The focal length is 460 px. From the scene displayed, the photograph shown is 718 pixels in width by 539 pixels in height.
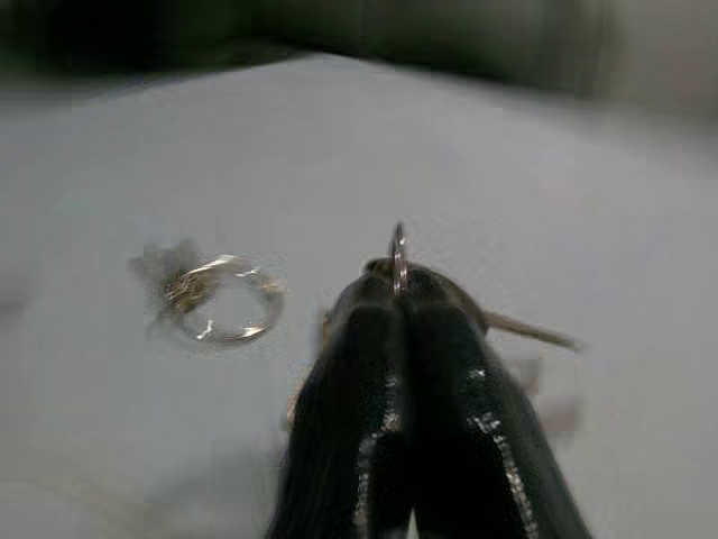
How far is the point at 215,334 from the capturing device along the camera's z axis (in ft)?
0.561

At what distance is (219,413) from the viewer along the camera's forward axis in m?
0.143

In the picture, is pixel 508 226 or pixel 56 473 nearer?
pixel 56 473

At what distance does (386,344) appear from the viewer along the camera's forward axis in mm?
68

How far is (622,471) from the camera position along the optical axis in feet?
0.491

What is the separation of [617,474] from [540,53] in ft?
3.015

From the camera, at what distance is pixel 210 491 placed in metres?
0.123

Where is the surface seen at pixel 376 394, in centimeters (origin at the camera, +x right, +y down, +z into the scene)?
(0.2, 1.7, 6.0)

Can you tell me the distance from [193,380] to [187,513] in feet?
0.147

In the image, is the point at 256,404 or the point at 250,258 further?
the point at 250,258

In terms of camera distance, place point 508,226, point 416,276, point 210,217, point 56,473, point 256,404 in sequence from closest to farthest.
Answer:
point 416,276, point 56,473, point 256,404, point 210,217, point 508,226

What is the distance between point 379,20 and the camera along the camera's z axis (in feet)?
2.886

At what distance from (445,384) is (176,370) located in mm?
119

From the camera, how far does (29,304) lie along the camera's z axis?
0.545 feet

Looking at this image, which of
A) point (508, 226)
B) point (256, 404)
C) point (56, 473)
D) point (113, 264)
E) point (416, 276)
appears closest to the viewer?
point (416, 276)

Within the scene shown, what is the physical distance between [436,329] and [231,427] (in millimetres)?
95

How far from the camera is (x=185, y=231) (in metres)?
0.222

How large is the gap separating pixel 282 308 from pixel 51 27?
963 millimetres

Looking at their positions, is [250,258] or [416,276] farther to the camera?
[250,258]

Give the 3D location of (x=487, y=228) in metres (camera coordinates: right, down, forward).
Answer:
(0.082, -0.023, 0.293)

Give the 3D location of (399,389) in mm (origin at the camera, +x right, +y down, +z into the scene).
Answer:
(5, 17, 62)

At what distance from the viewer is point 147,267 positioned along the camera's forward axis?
0.194 metres
